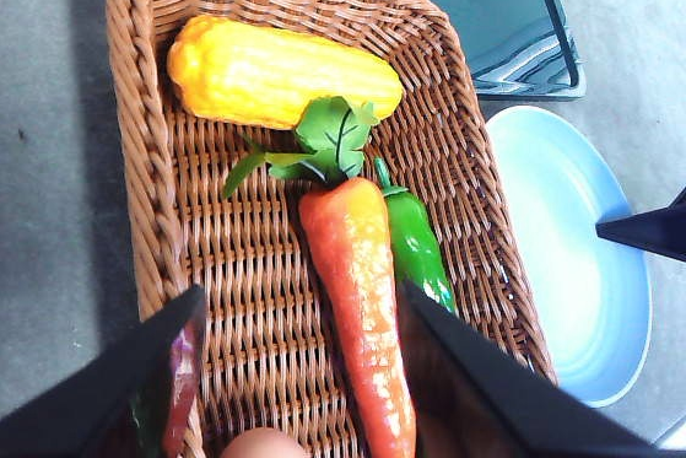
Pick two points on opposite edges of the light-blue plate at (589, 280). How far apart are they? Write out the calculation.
Physical size ≈ 20.5 cm
Edges: (538, 108), (623, 393)
Size in pixels = √((623 - 538)² + (393 - 108)²) = 297 px
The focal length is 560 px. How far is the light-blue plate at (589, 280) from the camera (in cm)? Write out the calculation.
Depth = focal length × physical size / size in pixels = 560 × 20.5 / 297 = 38.7 cm
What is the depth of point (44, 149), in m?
0.23
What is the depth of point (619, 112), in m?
0.55
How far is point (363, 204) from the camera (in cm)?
25.5
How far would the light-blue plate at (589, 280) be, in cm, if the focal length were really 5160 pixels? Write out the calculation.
Depth = focal length × physical size / size in pixels = 5160 × 20.5 / 297 = 356.2 cm
